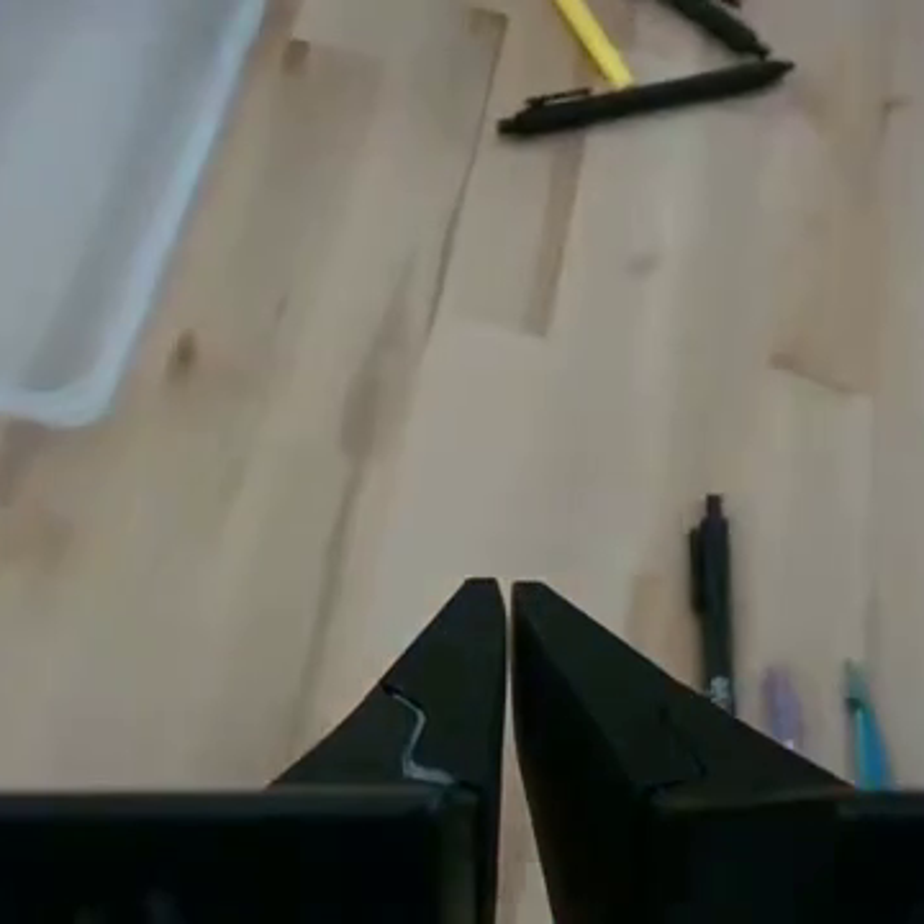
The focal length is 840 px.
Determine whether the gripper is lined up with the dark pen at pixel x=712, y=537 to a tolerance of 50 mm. No.
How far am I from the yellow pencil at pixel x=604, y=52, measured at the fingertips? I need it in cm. About 33.2 cm from the yellow pencil at pixel x=604, y=52.
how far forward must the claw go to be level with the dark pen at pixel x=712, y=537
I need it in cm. Approx. 17.3 cm.
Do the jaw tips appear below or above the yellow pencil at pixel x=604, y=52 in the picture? The jaw tips appear below the yellow pencil at pixel x=604, y=52 in the picture.
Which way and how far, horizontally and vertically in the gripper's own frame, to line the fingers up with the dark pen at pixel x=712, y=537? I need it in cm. In the gripper's own frame, pointing the fingers straight at the dark pen at pixel x=712, y=537 calls for a shift of 8.9 cm right and 6.8 cm down.
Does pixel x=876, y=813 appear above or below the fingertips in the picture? In the picture, pixel x=876, y=813 is below the fingertips.
